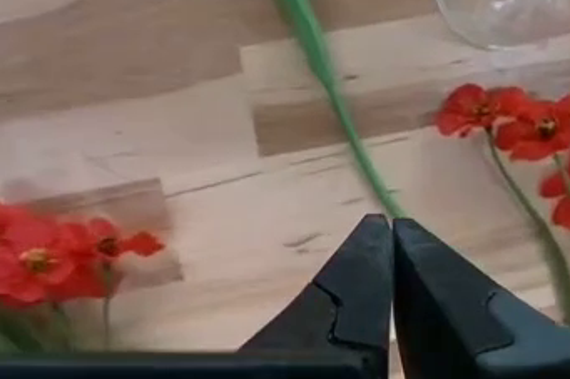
Input: To point my fingers straight at the smooth green stem at (x=310, y=30), up or down in my image?
Output: up
Input: Would the smooth green stem at (x=310, y=30) remain out ahead of the end effector after it moves 24 centimetres forward?
Output: nope
Input: Left or right: which way must the jaws travel to line up with the smooth green stem at (x=310, y=30)?
Output: left
